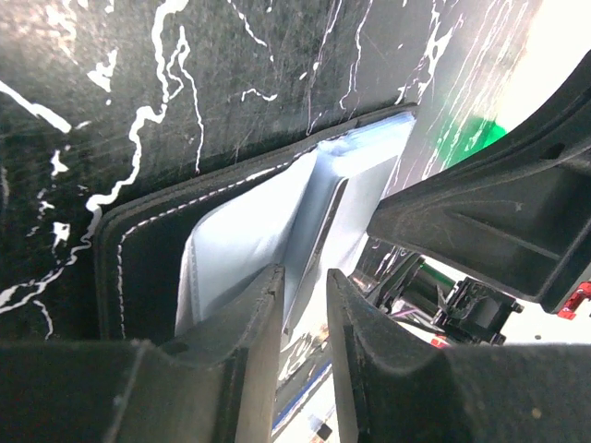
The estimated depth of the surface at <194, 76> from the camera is 78mm.
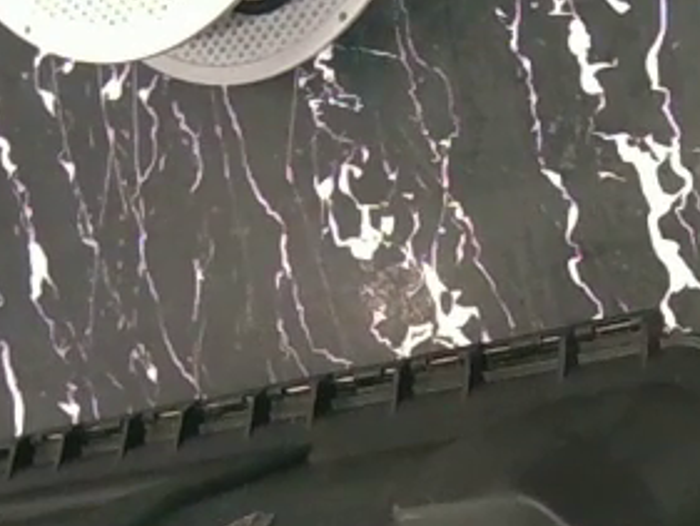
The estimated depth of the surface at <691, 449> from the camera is 233mm.
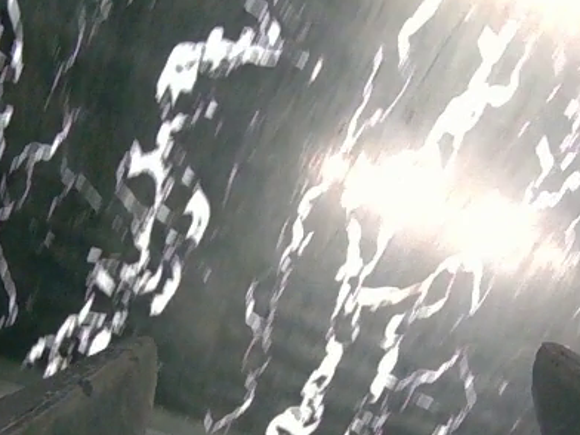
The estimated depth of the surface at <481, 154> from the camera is 326mm.
